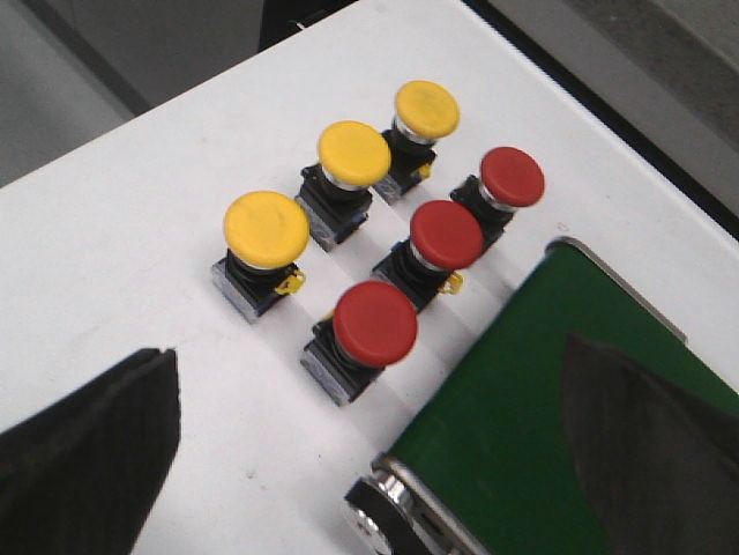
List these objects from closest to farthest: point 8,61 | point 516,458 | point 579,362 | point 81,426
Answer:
point 81,426
point 579,362
point 516,458
point 8,61

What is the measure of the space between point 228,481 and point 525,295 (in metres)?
0.17

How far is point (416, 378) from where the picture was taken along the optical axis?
318 mm

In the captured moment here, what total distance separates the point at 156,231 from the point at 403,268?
13.8 centimetres

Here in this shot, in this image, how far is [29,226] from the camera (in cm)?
29.6

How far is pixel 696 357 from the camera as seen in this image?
292 millimetres

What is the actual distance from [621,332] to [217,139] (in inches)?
10.09

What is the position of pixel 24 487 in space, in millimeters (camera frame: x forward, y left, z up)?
(61, 37, -25)

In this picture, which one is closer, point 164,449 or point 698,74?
point 164,449

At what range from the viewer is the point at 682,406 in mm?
78

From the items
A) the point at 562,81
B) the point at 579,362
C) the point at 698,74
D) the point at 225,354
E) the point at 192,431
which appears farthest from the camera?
the point at 562,81

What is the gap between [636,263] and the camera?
403mm

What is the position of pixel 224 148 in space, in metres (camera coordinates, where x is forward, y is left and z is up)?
(0.352, 0.090, 0.064)

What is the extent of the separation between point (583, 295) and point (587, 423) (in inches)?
8.21

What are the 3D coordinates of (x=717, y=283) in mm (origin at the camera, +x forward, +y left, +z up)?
(417, -253, -23)

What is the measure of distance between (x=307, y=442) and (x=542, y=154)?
0.27 meters

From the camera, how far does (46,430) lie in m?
0.07

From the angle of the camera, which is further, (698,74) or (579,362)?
(698,74)

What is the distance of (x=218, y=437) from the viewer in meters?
0.28

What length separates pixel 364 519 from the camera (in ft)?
0.70

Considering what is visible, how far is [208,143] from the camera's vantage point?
35.0 cm

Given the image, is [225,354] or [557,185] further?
[557,185]

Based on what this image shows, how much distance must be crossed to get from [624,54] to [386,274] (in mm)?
263
